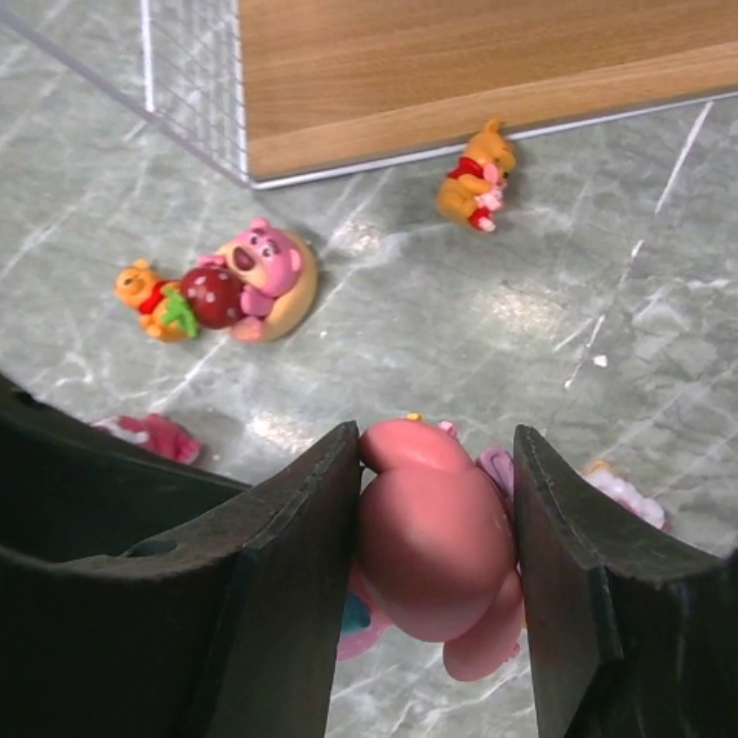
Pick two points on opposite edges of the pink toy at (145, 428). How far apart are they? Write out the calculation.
Actual span ~ 4.6 cm
Opposite edges: (114, 416), (200, 451)
Apparent span = sqrt((200 - 114)**2 + (451 - 416)**2) = 93 px
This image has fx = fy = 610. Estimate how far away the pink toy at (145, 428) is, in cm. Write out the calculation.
Distance = focal length * actual span / apparent span = 610 * 4.6 / 93 = 30.2 cm
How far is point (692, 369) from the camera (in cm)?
28.2
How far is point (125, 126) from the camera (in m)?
0.35
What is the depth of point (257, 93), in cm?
32.0
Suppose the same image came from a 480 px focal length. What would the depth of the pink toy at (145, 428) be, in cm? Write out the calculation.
Distance = focal length * actual span / apparent span = 480 * 4.6 / 93 = 23.7 cm
